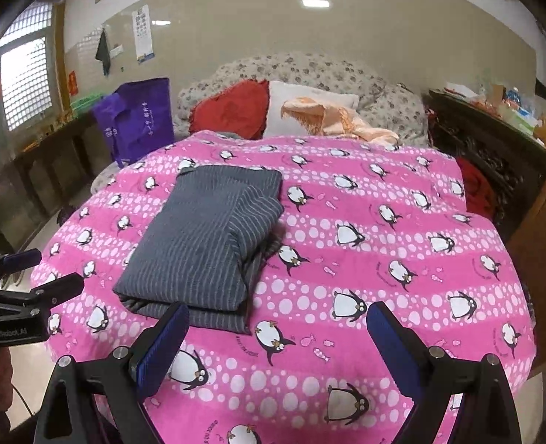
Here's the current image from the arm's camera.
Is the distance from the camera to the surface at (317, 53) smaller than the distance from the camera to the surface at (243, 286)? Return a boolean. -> False
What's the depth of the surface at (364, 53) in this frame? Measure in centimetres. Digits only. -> 87.2
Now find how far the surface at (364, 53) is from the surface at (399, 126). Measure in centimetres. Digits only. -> 44.1
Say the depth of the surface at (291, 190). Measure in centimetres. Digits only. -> 46.1
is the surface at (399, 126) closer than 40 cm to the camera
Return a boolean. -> False
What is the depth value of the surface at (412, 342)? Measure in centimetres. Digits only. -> 6.6
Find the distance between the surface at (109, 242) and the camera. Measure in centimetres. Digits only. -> 40.1
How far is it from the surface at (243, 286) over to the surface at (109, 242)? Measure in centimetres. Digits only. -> 34.6
